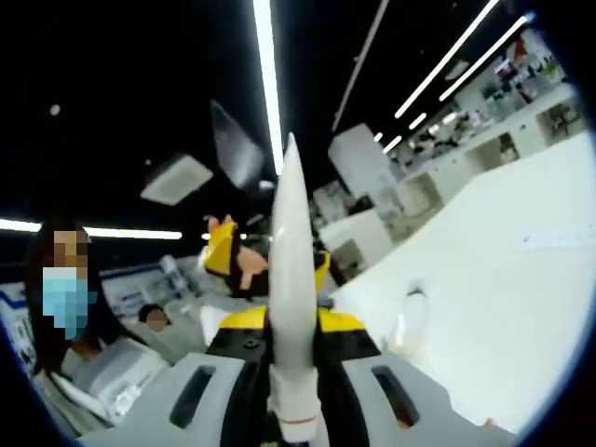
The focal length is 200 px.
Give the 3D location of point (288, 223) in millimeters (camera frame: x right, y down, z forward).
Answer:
(-4, 0, 107)

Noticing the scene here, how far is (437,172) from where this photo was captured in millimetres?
2312

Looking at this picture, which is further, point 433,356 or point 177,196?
point 177,196

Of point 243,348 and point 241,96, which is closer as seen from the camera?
point 243,348

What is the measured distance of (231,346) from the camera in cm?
6.5

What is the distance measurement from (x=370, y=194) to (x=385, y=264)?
3981 millimetres

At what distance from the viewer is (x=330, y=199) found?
5116 mm

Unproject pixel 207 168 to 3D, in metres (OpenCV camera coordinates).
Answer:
(-1.406, -0.903, 2.877)

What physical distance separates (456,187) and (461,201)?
2.19 metres

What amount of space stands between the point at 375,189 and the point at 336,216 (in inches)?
50.75

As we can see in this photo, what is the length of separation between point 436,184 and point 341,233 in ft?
6.13

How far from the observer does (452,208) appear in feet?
1.91

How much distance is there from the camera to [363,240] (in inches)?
81.69

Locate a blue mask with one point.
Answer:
[65, 298]

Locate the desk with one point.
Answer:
(503,298)

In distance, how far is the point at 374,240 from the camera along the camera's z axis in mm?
2084

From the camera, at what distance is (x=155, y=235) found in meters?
3.70

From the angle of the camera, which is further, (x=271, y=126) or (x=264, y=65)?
(x=271, y=126)

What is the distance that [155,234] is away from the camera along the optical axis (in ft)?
12.09
